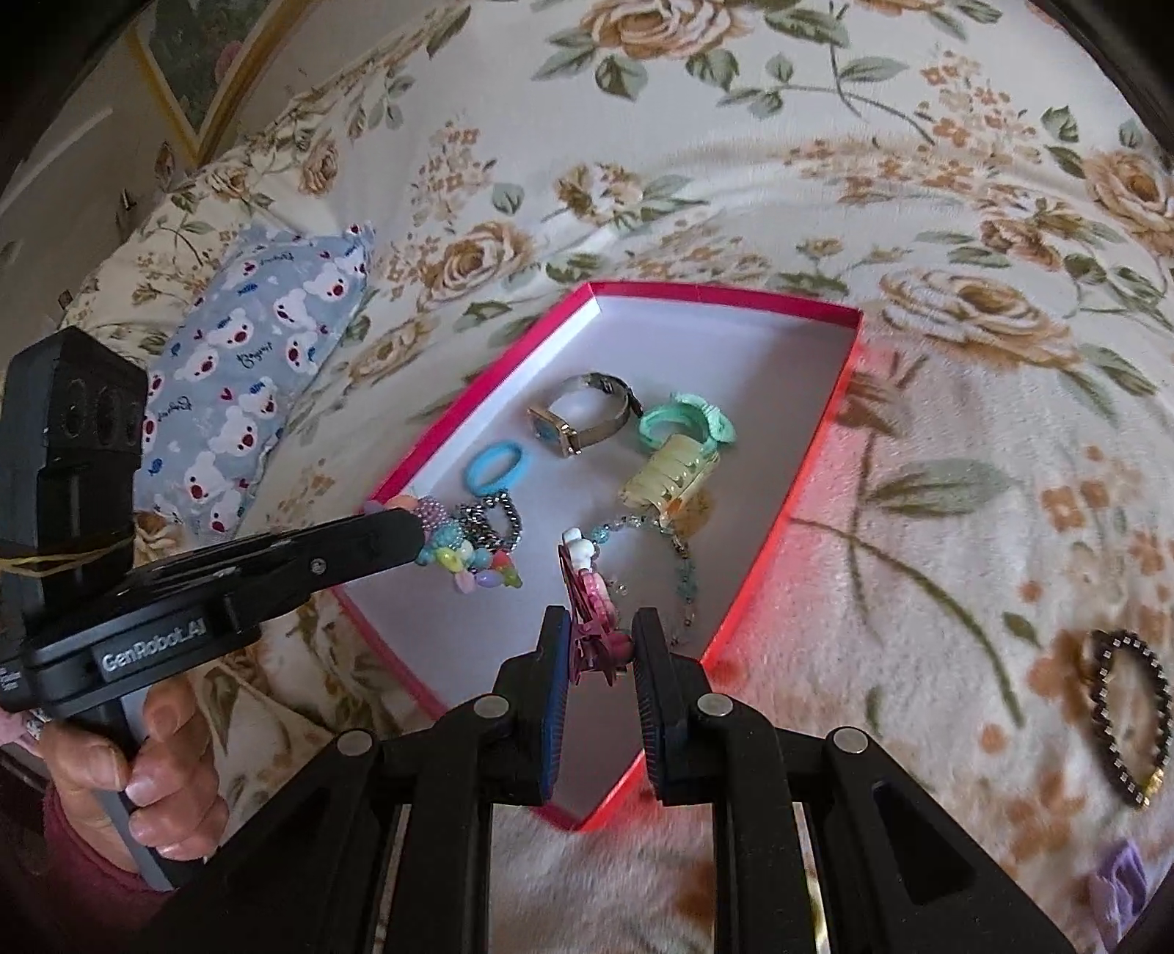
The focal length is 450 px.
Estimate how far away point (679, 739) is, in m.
0.07
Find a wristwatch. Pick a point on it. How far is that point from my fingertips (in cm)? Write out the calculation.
Where the fingertips would meet: at (600, 627), depth ≈ 12.9 cm
Wristwatch: at (564, 439), depth ≈ 24.3 cm
Ahead = object depth - fingertip depth = 24.3 - 12.9 = 11.4 cm
Right of the fingertips ≈ -1.9 cm
Down from the fingertips ≈ -7.1 cm
Total distance = sqrt(ahead^2 + right^2 + down^2) = sqrt(11.4^2 + (-1.9)^2 + (-7.1)^2) = 13.6 cm
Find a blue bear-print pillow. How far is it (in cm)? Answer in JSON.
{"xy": [250, 346], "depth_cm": 47.6}
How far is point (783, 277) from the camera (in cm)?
28.8
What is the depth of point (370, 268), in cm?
59.6
